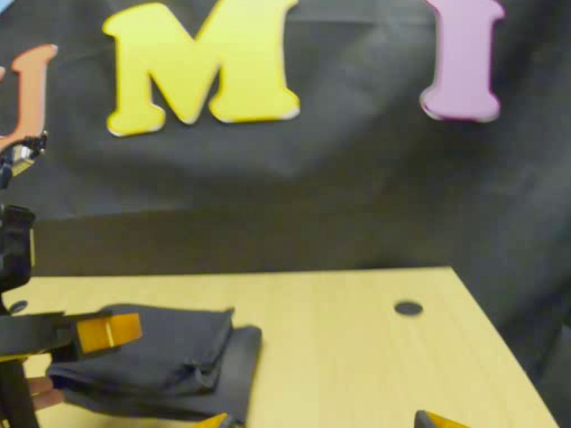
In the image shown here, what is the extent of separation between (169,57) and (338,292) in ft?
2.003

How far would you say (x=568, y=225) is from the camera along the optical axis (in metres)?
0.622

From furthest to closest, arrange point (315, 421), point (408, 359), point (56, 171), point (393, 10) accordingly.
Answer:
1. point (56, 171)
2. point (393, 10)
3. point (408, 359)
4. point (315, 421)

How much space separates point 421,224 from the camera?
70.0 cm

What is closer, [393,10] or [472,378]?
[472,378]

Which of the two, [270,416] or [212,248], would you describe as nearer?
[270,416]

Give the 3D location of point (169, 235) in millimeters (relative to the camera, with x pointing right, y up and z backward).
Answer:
(-243, -45, -733)

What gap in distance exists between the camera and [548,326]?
687 mm

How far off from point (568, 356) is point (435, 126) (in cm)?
71.9

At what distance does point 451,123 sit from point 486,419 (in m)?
0.572

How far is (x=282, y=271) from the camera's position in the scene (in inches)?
29.95

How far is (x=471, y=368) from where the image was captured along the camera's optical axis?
0.423 m

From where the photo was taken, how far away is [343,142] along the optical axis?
0.652 m

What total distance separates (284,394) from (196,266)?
417 millimetres

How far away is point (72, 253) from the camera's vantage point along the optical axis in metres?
0.760

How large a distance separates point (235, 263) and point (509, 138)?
2.115ft

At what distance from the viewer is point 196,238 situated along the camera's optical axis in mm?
736

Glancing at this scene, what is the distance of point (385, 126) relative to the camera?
636mm

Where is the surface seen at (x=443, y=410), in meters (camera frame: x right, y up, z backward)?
(0.198, -0.275, -0.357)

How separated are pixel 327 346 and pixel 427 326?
0.177m

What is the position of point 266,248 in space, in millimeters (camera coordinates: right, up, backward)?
(-40, -79, -741)

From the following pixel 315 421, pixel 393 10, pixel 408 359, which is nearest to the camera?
pixel 315 421

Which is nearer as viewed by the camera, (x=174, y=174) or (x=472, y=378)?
(x=472, y=378)
